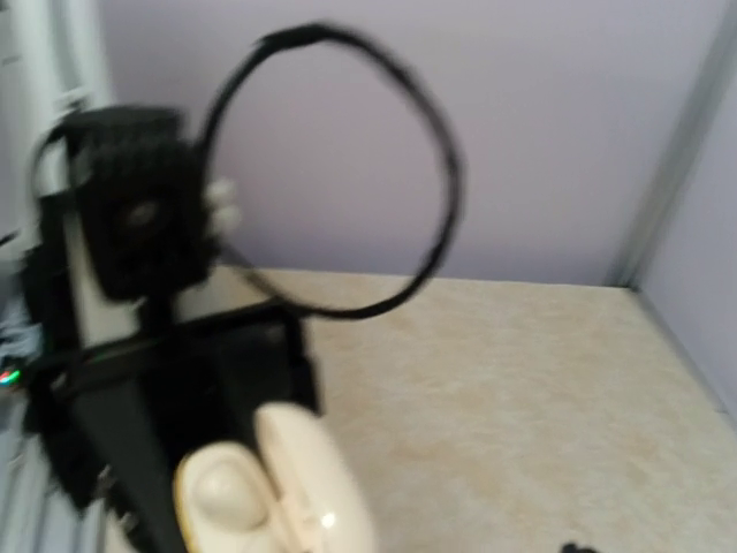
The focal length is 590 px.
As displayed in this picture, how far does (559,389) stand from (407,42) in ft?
1.425

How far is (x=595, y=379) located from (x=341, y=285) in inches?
13.18

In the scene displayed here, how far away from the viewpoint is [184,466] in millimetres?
136

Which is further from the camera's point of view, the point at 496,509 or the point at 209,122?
the point at 496,509

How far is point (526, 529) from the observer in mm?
492

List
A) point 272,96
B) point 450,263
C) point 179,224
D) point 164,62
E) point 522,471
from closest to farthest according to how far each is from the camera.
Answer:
point 179,224
point 522,471
point 164,62
point 272,96
point 450,263

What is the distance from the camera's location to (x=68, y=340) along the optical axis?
0.291 meters

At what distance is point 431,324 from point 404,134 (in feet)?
0.768

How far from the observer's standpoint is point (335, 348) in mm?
637

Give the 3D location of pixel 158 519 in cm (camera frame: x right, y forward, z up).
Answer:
(-5.2, 14.0, -6.2)

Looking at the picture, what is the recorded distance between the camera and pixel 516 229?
834 mm

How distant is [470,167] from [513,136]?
69 millimetres

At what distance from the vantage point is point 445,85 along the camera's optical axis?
0.679 metres

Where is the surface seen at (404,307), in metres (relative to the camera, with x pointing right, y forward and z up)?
(0.052, 0.723, -0.037)

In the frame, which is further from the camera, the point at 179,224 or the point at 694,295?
the point at 694,295

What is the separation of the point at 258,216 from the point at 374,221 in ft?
0.505

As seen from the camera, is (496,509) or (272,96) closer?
(496,509)

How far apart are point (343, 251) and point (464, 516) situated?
1.342ft

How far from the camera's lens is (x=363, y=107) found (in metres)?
0.677

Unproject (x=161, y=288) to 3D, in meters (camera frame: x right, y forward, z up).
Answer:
(-0.057, 0.162, -0.003)

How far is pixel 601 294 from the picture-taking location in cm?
84.4

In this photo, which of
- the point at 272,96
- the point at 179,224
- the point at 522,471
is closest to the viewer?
the point at 179,224

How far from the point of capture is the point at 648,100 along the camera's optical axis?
2.432 ft
